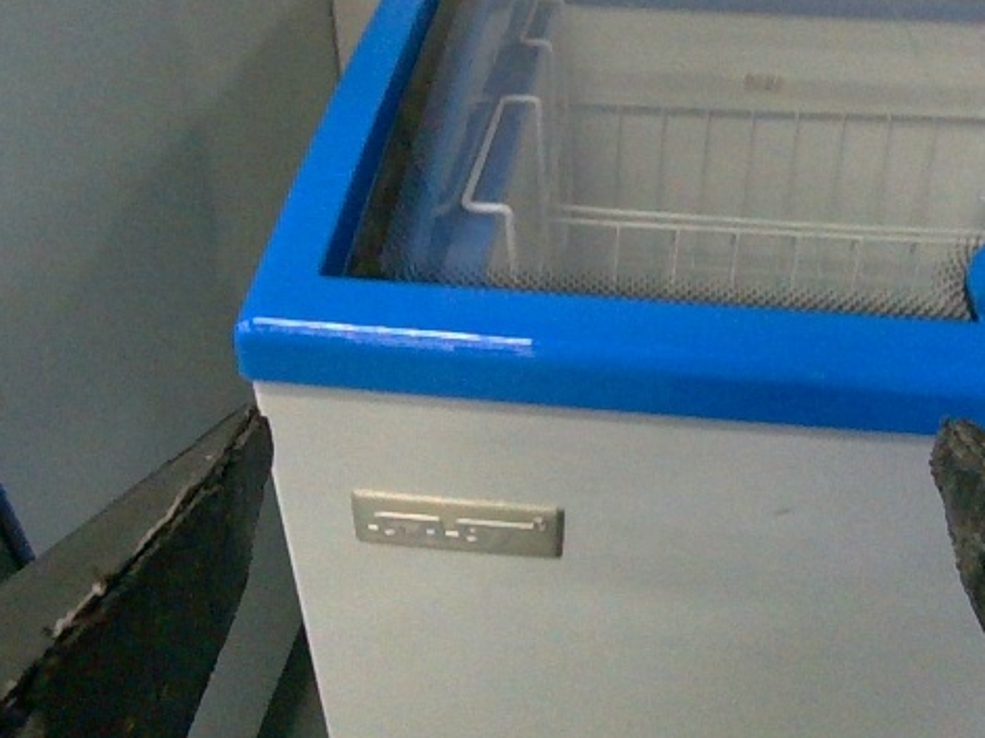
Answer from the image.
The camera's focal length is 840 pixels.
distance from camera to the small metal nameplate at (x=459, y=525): 11.0 in
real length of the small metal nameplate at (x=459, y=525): 2.8 in
